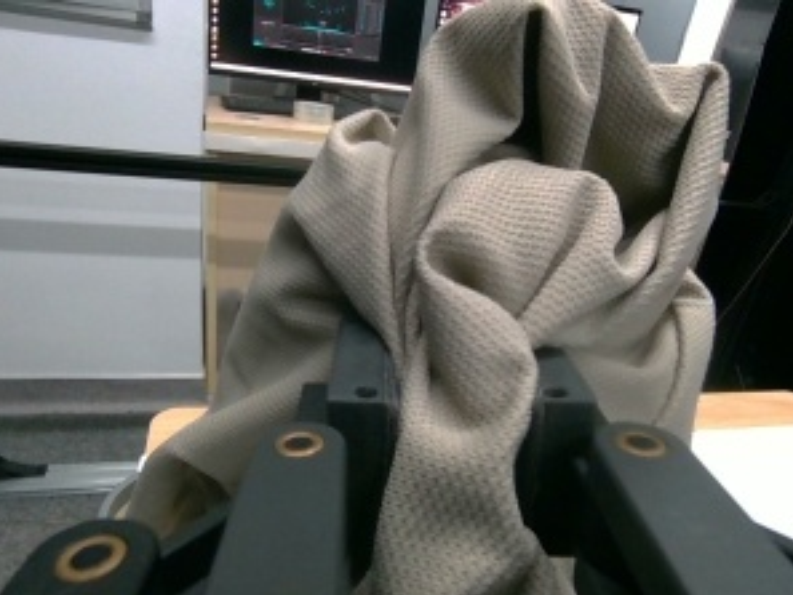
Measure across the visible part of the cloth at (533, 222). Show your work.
Real size ≈ 8.6 cm
Edges: (377, 532), (629, 34)
Size in pixels = √((629 - 377)² + (532 - 34)²) = 558 px
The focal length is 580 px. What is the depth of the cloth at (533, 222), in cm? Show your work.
Depth = focal length · real size / size in pixels = 580 · 8.6 / 558 = 8.9 cm
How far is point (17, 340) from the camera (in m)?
1.41
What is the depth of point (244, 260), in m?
1.50
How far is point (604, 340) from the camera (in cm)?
9.9
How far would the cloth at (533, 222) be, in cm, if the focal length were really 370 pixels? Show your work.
Depth = focal length · real size / size in pixels = 370 · 8.6 / 558 = 5.7 cm
